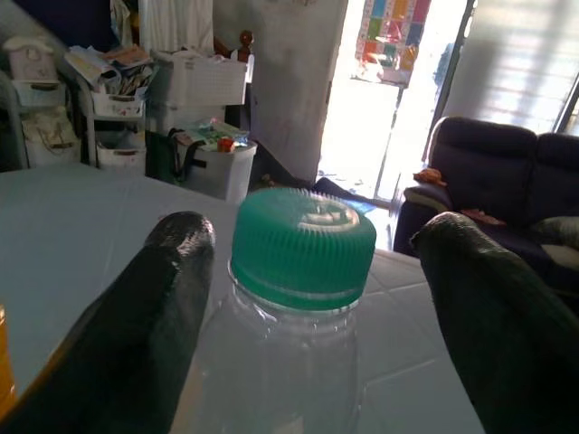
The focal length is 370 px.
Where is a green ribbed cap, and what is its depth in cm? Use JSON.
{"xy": [304, 250], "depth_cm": 8.0}
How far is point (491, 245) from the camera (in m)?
0.081
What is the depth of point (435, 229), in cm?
9.5
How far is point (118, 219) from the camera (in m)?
0.551
